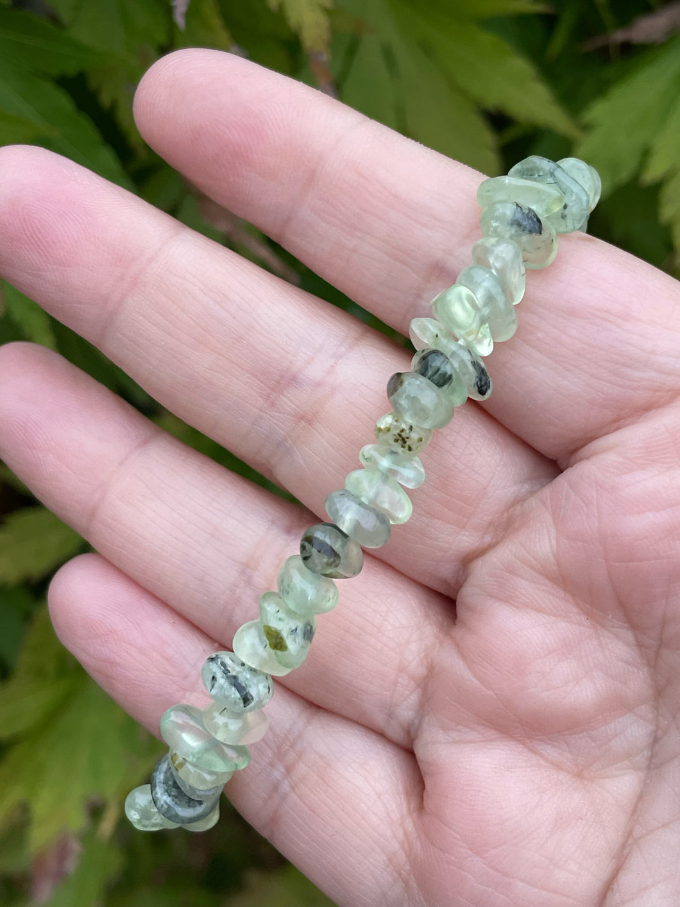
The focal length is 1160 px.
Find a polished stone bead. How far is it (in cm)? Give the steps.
Pixel: (199, 741)
Endpoints: (163, 716), (244, 767)
Span in the image = √((244 - 163)² + (767 - 716)²) = 96 px
Actual span ≈ 1.1 cm
Depth = focal length × actual span / span in the image = 1160 × 1.1 / 96 = 13.3 cm
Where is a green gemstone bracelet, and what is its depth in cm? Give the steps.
Pixel: (370, 487)
Endpoints: (157, 827), (569, 160)
Span in the image = √((569 - 157)² + (827 - 160)²) = 784 px
Actual span ≈ 8.6 cm
Depth = focal length × actual span / span in the image = 1160 × 8.6 / 784 = 12.7 cm
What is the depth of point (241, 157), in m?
0.134
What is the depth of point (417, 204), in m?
0.134
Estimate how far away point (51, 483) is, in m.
0.143
